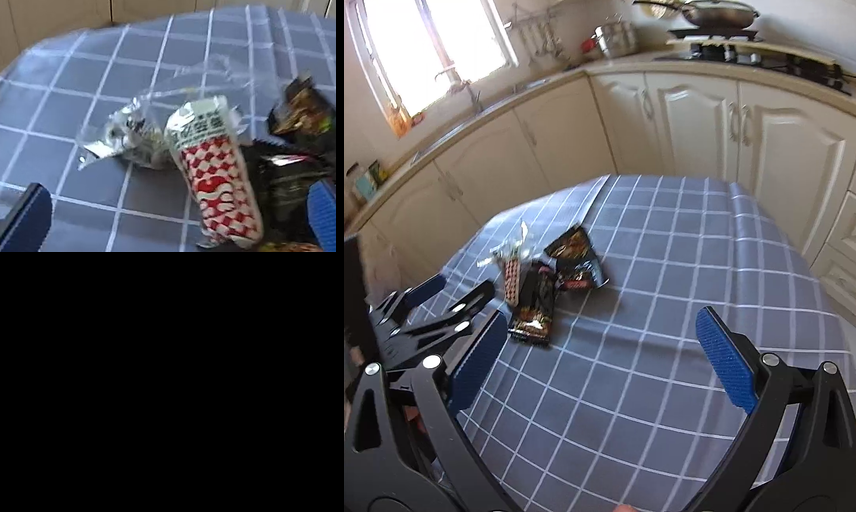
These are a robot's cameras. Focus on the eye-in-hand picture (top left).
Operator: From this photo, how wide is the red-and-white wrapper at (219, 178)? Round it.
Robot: 0.03 meters
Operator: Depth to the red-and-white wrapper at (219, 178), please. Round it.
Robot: 0.16 meters
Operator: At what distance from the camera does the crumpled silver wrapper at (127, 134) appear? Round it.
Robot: 0.18 meters
